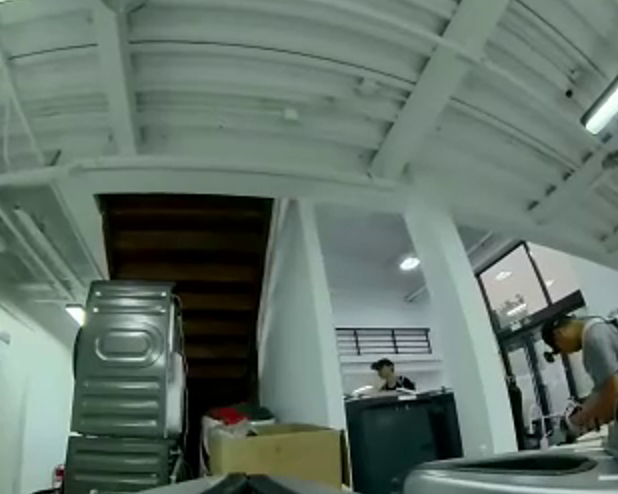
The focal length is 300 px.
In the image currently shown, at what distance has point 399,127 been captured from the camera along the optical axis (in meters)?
1.967

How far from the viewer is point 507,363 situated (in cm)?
564.0

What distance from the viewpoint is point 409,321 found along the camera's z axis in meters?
5.559

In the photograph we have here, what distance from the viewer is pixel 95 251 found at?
2.078 metres

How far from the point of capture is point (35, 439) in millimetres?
1987

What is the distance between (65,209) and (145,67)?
1081 millimetres

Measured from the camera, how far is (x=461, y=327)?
1.679 metres

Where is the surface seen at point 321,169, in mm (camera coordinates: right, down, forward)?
(81, -495, 1987)

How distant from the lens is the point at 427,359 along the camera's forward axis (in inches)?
208.91

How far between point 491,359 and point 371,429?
788 mm

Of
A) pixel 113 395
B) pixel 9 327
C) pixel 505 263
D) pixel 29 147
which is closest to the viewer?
pixel 113 395

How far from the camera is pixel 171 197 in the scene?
6.674 ft

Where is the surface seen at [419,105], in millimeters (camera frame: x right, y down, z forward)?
(652, -843, 1795)

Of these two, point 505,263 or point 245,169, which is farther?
point 505,263

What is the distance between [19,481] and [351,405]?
132.68 inches

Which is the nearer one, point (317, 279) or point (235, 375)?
point (317, 279)

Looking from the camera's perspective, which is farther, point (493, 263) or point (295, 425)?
point (493, 263)

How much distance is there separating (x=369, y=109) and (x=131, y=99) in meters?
1.338

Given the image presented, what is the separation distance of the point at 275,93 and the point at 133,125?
2.603 ft

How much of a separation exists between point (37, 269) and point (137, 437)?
2150 millimetres

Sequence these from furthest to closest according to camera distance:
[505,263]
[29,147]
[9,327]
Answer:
1. [505,263]
2. [9,327]
3. [29,147]

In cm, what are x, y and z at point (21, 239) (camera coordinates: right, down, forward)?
(-206.0, -19.4, 163.8)

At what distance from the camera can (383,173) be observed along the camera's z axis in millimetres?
2156
